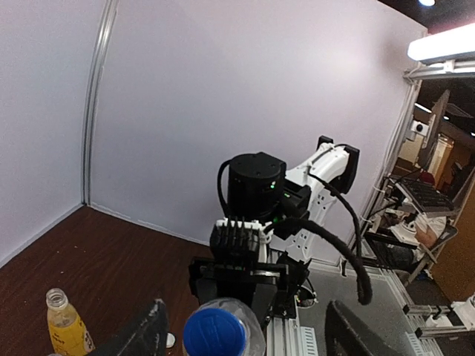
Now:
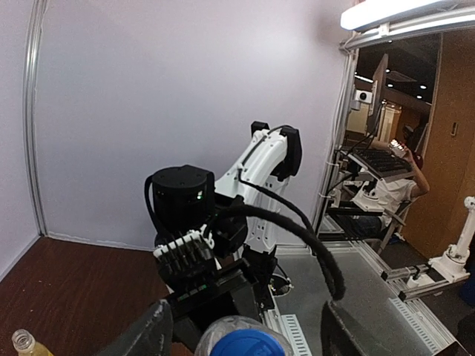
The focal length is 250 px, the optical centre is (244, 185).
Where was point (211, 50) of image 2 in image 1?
[281, 59]
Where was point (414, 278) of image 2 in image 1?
[434, 318]
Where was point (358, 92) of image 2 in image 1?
[415, 123]
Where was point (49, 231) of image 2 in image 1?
[92, 201]
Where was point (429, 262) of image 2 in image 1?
[451, 305]
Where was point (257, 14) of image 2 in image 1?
[328, 30]
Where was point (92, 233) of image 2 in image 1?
[134, 212]
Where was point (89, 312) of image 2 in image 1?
[118, 285]
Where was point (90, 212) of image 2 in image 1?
[136, 192]
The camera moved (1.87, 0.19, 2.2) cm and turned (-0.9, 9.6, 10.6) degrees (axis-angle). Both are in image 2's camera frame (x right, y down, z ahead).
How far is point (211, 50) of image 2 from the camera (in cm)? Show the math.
Match in image 1: (281, 59)
Lens distortion: too large to triangulate
Depth ≈ 63.6 cm
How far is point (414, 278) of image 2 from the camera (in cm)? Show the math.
Match in image 1: (434, 318)
Lens distortion: too large to triangulate
Depth ≈ 72.2 cm
